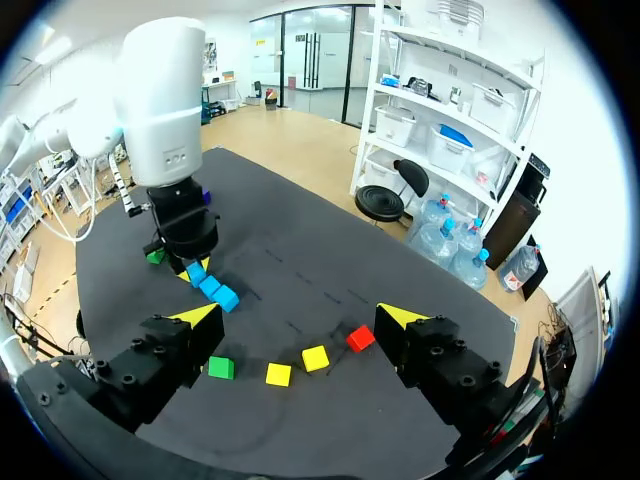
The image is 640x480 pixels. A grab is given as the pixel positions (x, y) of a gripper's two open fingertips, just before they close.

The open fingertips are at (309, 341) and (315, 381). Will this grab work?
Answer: Yes

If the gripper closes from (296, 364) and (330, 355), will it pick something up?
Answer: Yes

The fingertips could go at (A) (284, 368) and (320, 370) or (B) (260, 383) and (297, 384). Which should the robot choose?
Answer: B

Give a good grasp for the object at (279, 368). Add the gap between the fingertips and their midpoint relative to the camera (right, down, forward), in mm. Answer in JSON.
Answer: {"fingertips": [[261, 373], [297, 377]], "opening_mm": 52, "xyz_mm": [-39, 207, 253]}

